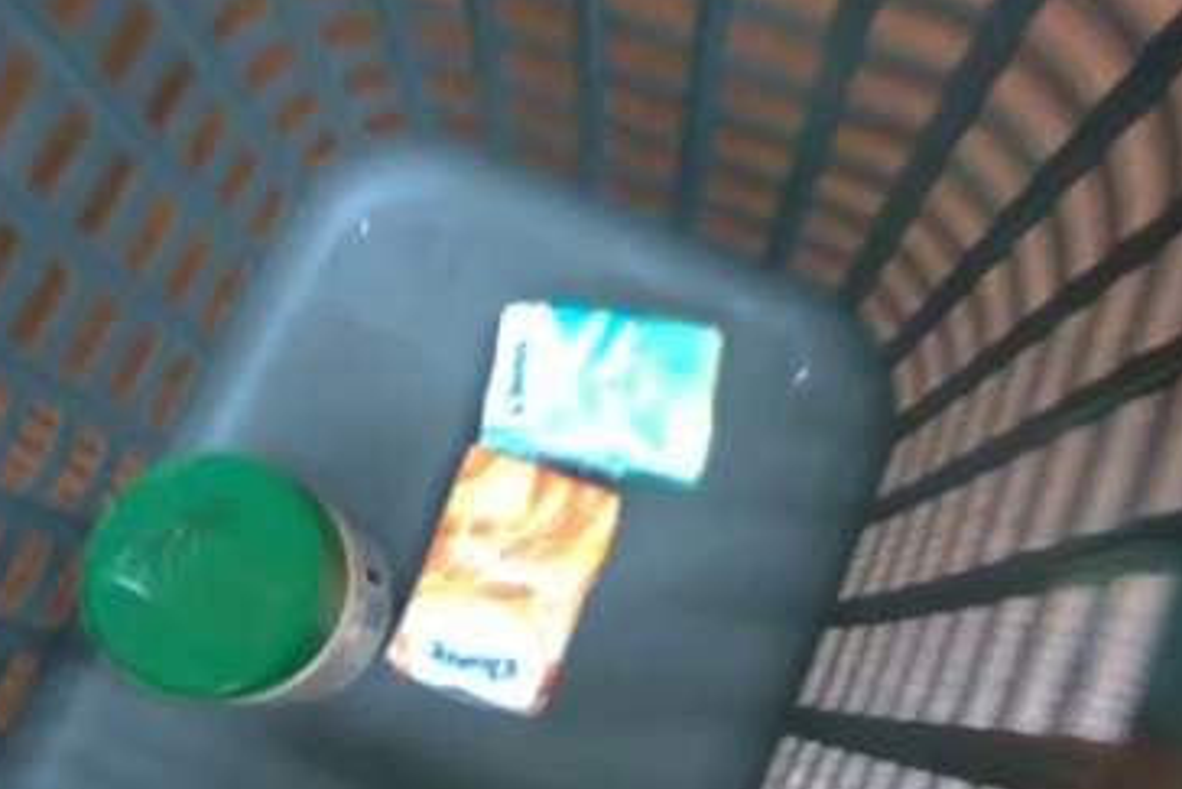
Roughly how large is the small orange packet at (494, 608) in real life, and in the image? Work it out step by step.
Physical span ≈ 7.9 cm
Edge pixels: (460, 694), (550, 468)
Span in pixels = √((550 − 460)² + (694 − 468)²) = 243 px
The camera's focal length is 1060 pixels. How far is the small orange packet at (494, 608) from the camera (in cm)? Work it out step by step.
Distance from the camera = focal length × physical span / span in pixels = 1060 × 7.9 / 243 = 34.5 cm
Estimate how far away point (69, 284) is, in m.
0.30
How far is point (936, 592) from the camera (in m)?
0.26
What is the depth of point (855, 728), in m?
0.27
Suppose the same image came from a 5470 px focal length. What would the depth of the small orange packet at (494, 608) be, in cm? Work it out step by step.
Distance from the camera = focal length × physical span / span in pixels = 5470 × 7.9 / 243 = 177.8 cm
